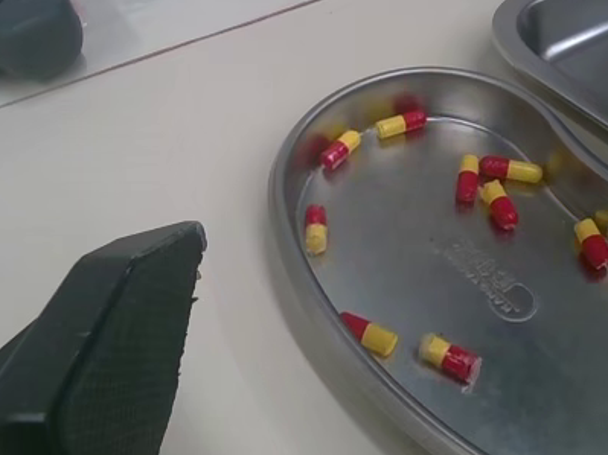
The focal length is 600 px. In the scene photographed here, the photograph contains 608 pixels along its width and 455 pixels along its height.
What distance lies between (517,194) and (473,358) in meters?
0.07

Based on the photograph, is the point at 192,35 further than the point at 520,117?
Yes

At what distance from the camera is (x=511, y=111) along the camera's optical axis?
226mm

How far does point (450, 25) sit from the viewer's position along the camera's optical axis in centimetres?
29.1

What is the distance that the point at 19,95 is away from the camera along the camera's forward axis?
286mm

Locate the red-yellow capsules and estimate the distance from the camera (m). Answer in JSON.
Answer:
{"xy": [496, 171], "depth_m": 0.220}

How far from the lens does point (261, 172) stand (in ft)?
0.76

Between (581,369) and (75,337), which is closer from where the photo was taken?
(75,337)

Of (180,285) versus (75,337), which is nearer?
(75,337)

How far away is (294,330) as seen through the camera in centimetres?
18.7

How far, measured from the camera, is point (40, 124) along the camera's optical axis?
26.9 centimetres

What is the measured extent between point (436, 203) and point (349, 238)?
0.04 m

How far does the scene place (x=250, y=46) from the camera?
0.29 meters

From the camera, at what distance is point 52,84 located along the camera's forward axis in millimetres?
290

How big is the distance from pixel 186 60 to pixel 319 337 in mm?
168

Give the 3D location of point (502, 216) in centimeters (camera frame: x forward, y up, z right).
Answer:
(20.5, 0.4, 7.0)

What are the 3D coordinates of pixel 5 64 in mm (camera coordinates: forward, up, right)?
(270, 72, -131)

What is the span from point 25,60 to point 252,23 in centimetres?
11.0
